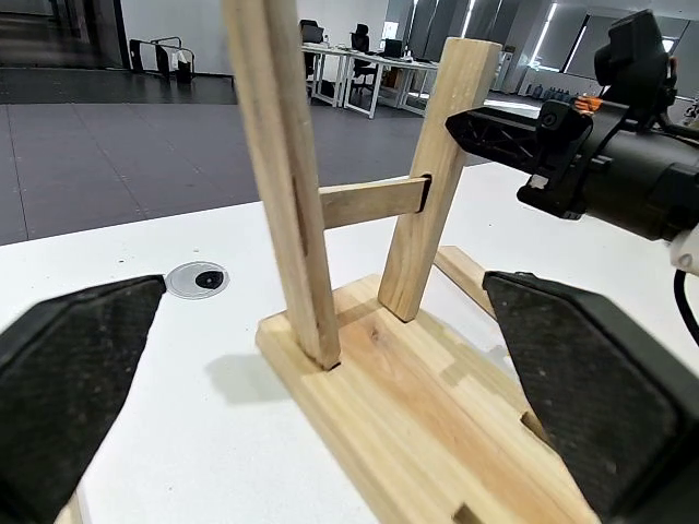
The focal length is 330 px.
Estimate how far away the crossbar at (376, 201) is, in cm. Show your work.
Real span: about 2.6 cm
Opposite edges: (374, 182), (379, 218)
Span in the image = sqrt((379 - 374)^2 + (218 - 182)^2) = 36 px
Distance = focal length * real span / span in the image = 330 * 2.6 / 36 = 23.8 cm
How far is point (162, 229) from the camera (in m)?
0.394
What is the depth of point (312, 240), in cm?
18.6
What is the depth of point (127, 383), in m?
0.081
